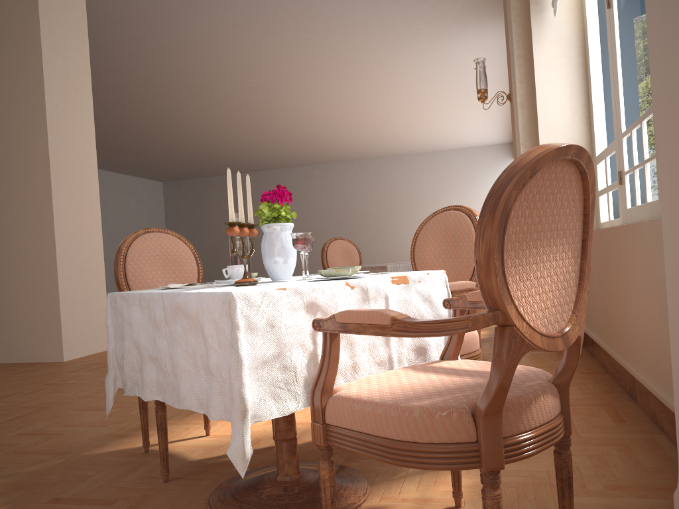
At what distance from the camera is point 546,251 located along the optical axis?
120 cm

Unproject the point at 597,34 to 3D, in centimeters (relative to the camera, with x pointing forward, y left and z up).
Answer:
(373, -164, 144)

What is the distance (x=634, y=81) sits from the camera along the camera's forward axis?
9.57 ft

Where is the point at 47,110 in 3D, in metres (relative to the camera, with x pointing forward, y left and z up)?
(5.24, 2.60, 1.35)

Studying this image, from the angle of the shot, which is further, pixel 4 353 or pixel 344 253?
pixel 4 353

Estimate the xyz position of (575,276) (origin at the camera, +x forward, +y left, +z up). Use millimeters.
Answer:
(1279, -514, -31)

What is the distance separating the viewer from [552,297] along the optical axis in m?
1.21

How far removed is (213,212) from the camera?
821 inches

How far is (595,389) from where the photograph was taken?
2.93m

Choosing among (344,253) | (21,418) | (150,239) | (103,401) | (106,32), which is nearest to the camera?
(150,239)

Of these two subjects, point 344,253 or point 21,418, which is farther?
point 344,253

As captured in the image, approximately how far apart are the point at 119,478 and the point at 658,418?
2.04 metres

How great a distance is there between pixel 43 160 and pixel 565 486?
5.23m

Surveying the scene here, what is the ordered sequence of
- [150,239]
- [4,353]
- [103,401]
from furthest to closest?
[4,353], [103,401], [150,239]

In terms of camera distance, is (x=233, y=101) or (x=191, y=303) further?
(x=233, y=101)

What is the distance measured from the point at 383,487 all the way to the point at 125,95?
10405mm

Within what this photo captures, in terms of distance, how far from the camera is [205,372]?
1.45 metres

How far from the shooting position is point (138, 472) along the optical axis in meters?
2.17

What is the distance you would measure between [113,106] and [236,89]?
253 cm

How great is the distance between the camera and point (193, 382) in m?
1.48

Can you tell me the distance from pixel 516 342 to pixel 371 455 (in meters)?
0.39

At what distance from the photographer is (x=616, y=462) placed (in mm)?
1945

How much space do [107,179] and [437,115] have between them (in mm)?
10504
